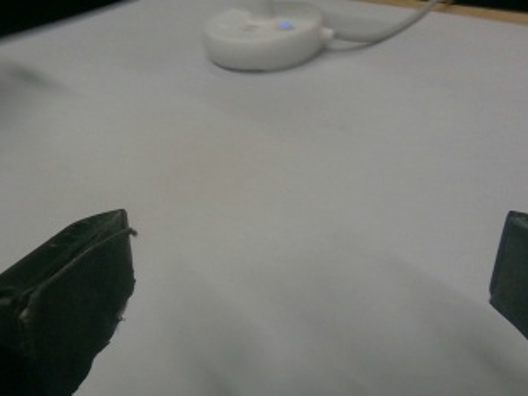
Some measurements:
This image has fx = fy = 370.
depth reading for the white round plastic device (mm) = 313
